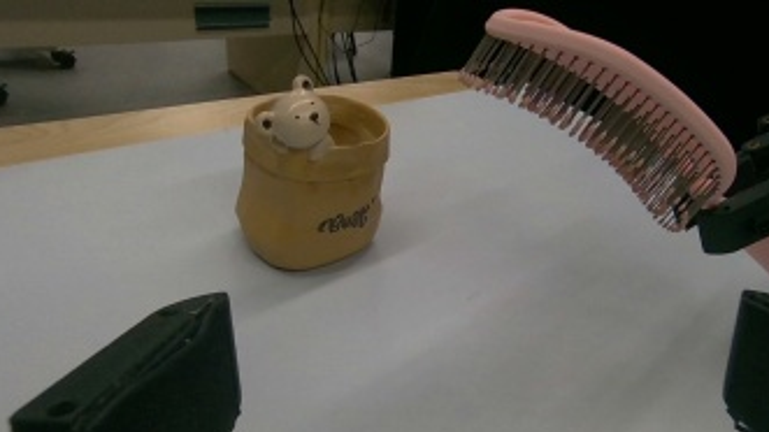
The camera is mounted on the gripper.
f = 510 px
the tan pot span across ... 7 centimetres
